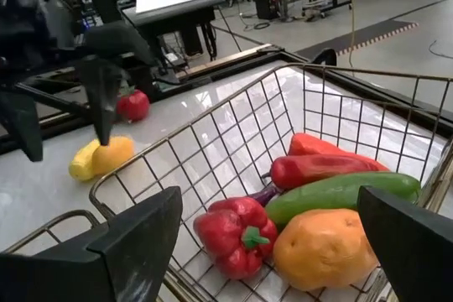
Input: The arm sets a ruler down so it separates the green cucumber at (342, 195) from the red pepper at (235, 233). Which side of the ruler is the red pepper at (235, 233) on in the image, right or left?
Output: Left
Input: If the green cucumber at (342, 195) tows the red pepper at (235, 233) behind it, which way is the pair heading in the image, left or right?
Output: Right
